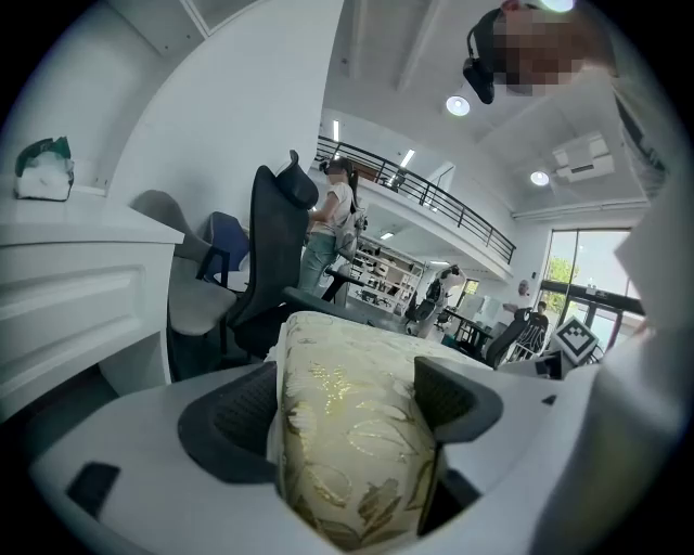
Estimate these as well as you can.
camera depth of the person at pixel (325,227) (mm) = 1139
camera-to-point at (407,191) distance (mm) = 3865
viewer distance to the point at (273,168) (mm) = 1227
sensor-to-point at (290,272) distance (mm) = 795
line length the point at (290,272) to the person at pixel (325,227) (mm) = 509
measured depth of the point at (198,261) (mm) = 711
the point at (436,217) camera range (mm) = 3791
estimated depth of the point at (275,169) (mm) = 1264
